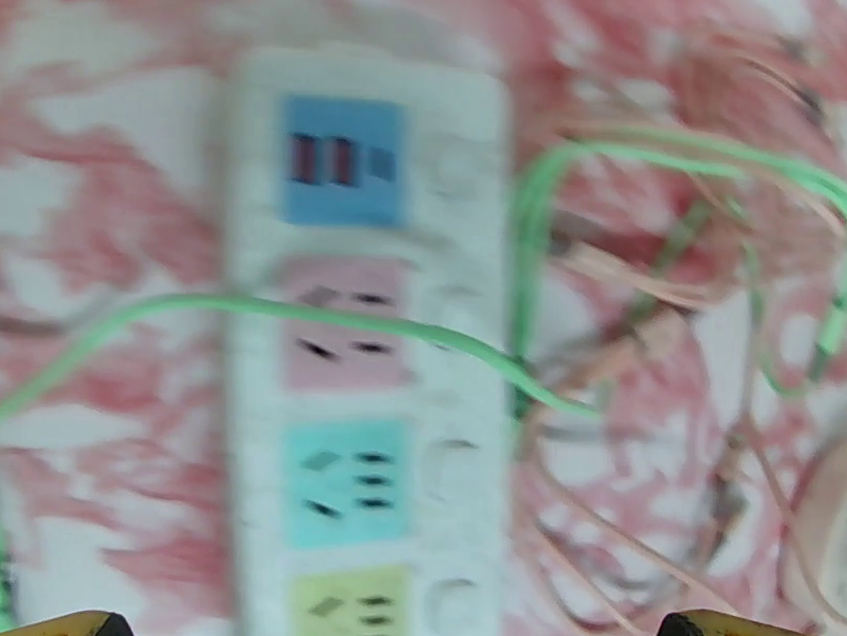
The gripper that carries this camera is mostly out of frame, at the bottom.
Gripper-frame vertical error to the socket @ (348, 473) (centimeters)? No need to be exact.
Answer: 4 centimeters down
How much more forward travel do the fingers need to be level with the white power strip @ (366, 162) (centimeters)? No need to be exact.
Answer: 12 centimeters
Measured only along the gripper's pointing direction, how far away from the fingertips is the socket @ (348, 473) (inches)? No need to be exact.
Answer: 3 inches
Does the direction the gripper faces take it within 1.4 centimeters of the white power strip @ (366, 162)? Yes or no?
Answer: no
